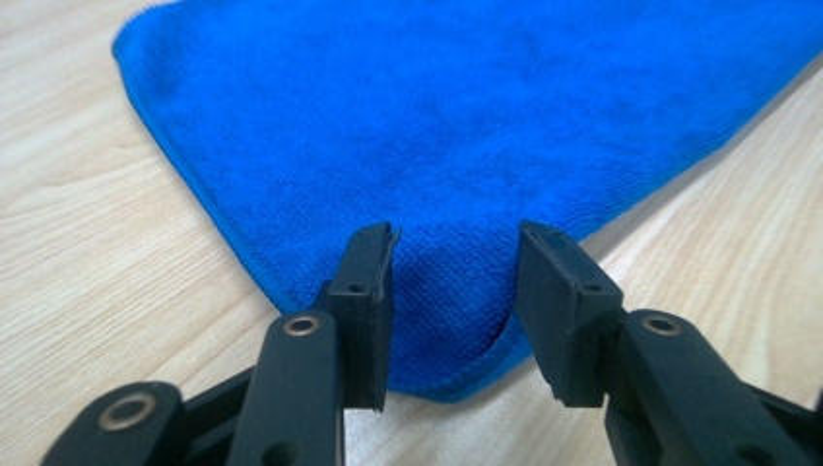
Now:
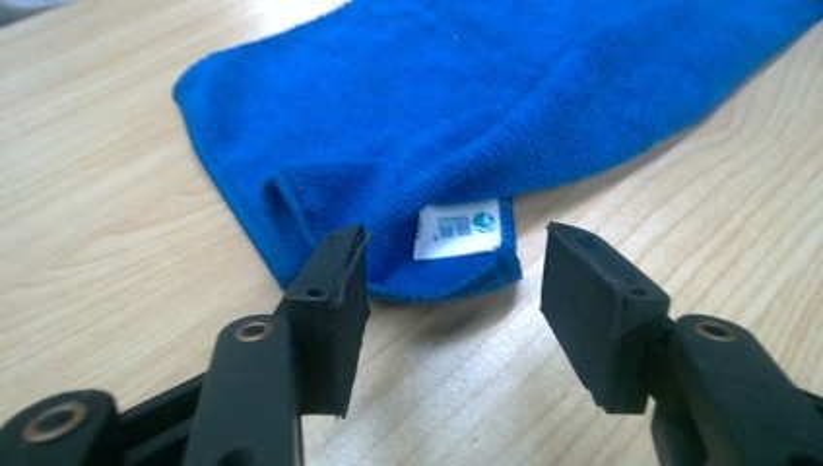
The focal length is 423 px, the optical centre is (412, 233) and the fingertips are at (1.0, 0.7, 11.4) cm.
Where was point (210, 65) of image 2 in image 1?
[147, 19]
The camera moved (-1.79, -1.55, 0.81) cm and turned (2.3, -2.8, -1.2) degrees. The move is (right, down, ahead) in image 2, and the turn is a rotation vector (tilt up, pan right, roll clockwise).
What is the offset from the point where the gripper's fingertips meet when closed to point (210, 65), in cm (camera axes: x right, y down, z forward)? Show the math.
In image 1: (147, 19)
Lens distortion: small
Without the rotation = (147, 19) rotated by (-2.3, 2.8, 1.2) degrees = (184, 41)
Disparity in x = 184 - 210 = -26 px
Pixels from centre = 184 - 412 = -228 px
Depth = (focal length * move right - pixels from centre * move ahead) / disparity = (423 * (-1.79) - (-228) * 0.81) / (-26) = (-757.17 - (-184.68)) / (-26) = -572.49 / (-26) = 22.0 cm
Right of the camera = (x - centre x) * depth / focal length = (210 - 412) * 22.0 / 423 = -10.5 cm
Down from the camera = (y - centre y) * depth / focal length = (65 - 233) * 22.0 / 423 = -8.7 cm
From the fingertips = (right, down, depth) - fingertips = (-10.5, -8.7, 22.0) - (1.0, 0.7, 11.4) = (-11.5, -9.4, 10.6) cm
Is that point where the fingertips would close? no
